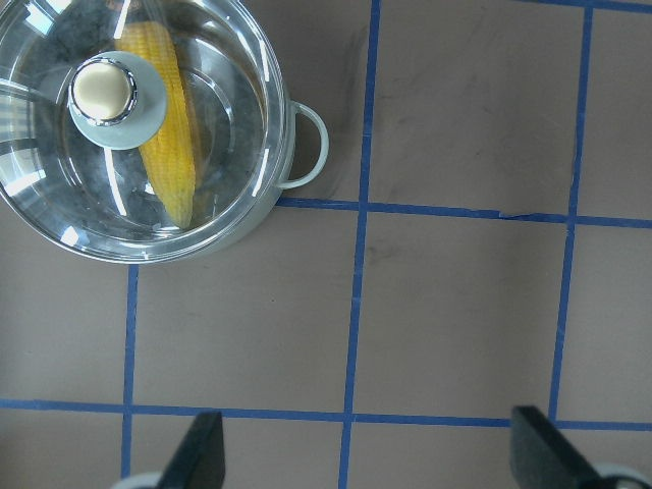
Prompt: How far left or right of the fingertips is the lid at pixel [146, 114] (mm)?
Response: 140 to the left

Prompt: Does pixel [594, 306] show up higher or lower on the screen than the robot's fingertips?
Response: higher

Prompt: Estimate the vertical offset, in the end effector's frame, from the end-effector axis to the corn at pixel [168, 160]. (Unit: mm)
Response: 108 up

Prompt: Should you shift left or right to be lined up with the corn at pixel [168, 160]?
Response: left

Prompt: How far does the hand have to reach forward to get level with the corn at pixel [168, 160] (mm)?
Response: 262

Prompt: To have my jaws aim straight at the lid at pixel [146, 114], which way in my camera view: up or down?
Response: up

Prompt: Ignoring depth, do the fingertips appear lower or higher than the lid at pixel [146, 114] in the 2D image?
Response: lower

